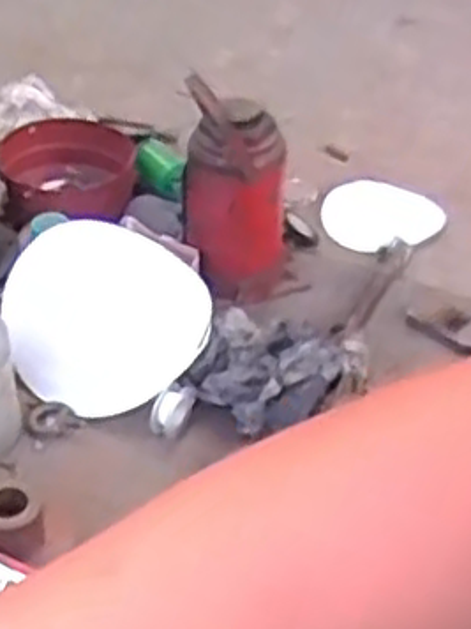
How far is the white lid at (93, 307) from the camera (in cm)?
132.2
